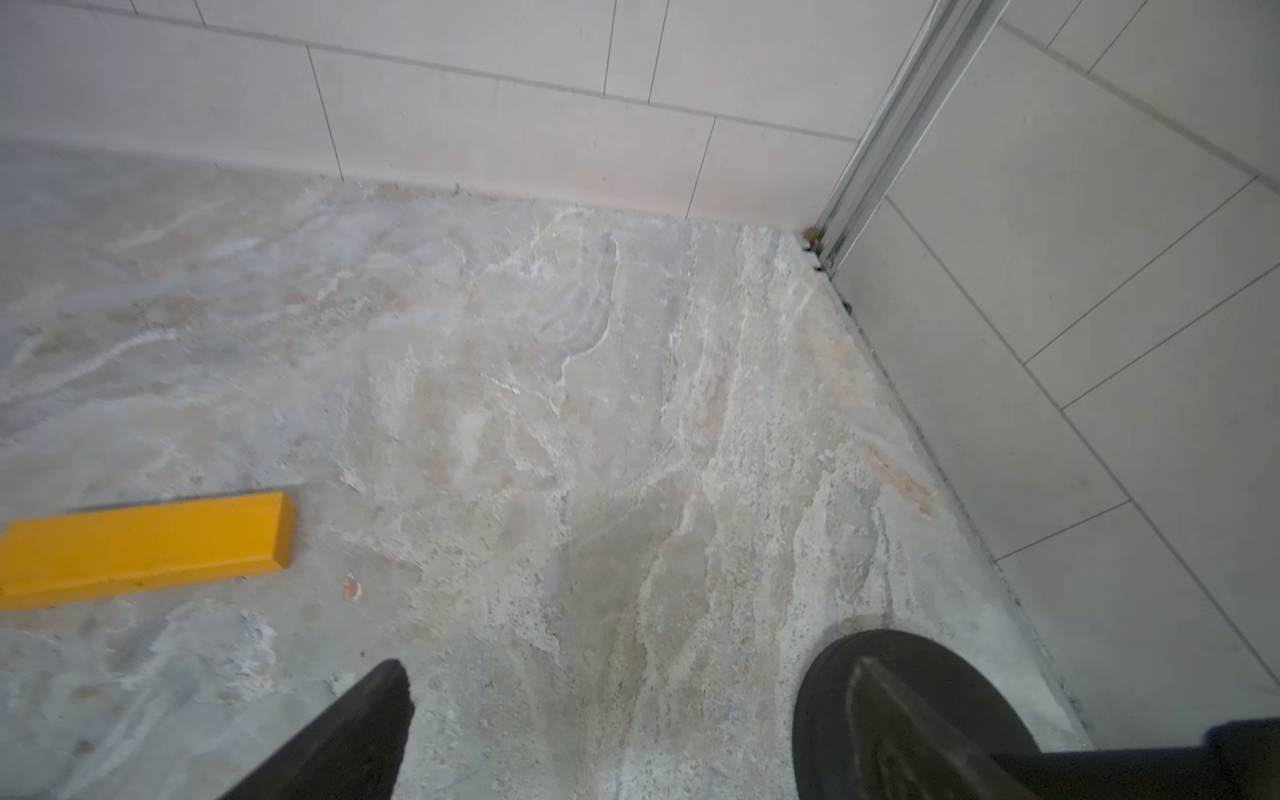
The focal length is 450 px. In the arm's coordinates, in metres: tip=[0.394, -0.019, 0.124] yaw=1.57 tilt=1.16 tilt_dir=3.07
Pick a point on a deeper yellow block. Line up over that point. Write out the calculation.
Deeper yellow block: pixel (100, 554)
Spot straight below the gripper: (572, 748)
Error right in the picture ≈ -0.191 m
Error up in the picture ≈ 0.051 m
Picture right, in the arm's axes = (cos(yaw), sin(yaw)) = (cos(1.57), sin(1.57)) = (0.001, 1.000)
Picture up, in the arm's axes = (-sin(yaw), cos(yaw)) = (-1.000, 0.001)
Move = error right × picture right + error up × picture up = -0.191 × (0.001, 1.000) + 0.051 × (-1.000, 0.001) = (-0.051, -0.191) m
Target = tip + move = (0.394, -0.019) + (-0.051, -0.191) = (0.343, -0.210) m
Distance to move = √((-0.051)² + (-0.191)²) = 0.198 m
Lined up to begin with (within 0.02 m)? 0.198 ≥ 0.02, so no
